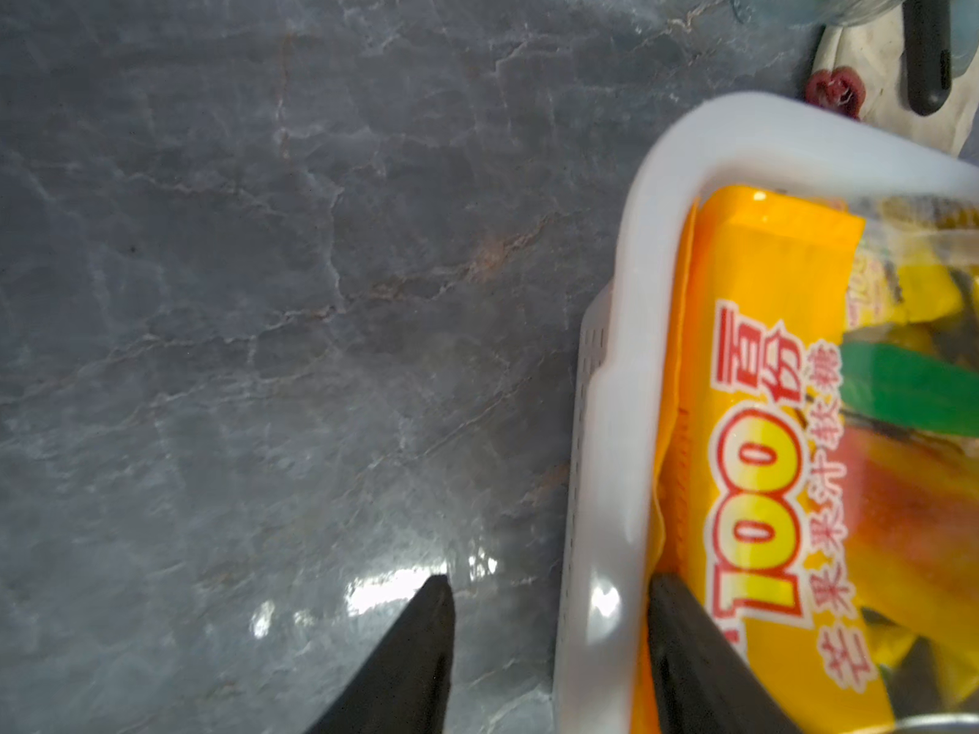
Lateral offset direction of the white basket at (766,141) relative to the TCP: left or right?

right

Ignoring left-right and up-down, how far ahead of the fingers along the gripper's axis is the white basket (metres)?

~0.047 m

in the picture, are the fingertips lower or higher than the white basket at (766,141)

lower

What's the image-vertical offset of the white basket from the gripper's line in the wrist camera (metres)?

0.088 m up

